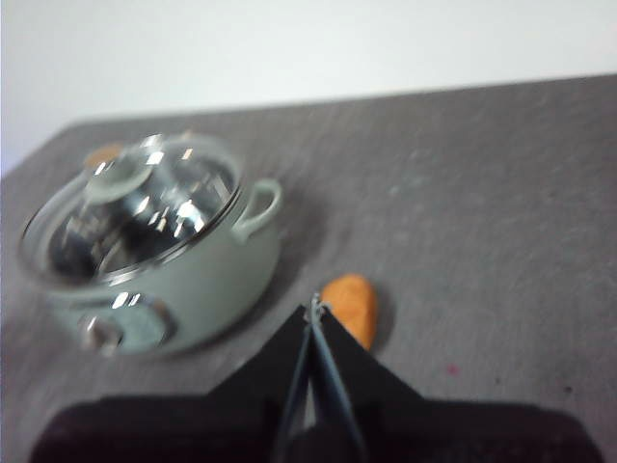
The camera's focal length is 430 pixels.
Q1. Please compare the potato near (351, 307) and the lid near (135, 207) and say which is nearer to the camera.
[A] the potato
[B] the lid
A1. [A] the potato

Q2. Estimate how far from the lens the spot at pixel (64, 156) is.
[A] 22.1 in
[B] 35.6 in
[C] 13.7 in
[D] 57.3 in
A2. [B] 35.6 in

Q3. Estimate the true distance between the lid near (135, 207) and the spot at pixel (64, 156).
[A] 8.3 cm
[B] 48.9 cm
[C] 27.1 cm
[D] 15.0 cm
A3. [B] 48.9 cm

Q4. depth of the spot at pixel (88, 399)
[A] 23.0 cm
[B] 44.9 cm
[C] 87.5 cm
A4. [B] 44.9 cm

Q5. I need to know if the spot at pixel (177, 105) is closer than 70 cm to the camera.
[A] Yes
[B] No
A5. [B] No

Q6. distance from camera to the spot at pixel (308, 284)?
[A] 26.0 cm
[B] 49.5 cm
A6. [B] 49.5 cm

